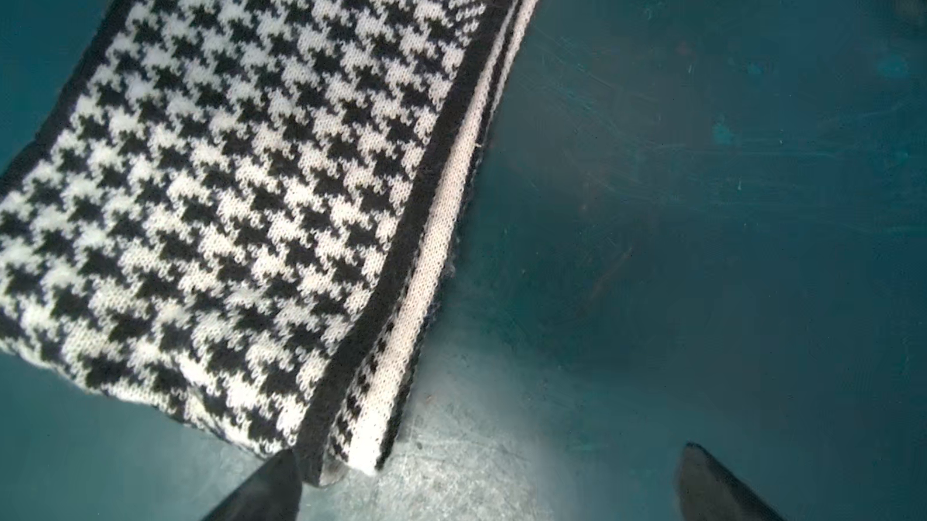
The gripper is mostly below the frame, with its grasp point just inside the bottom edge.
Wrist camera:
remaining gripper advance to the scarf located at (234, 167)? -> ~15.5 cm
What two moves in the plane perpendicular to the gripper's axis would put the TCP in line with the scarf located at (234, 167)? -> 13.8 cm left / 3.4 cm up
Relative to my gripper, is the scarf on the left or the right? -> left
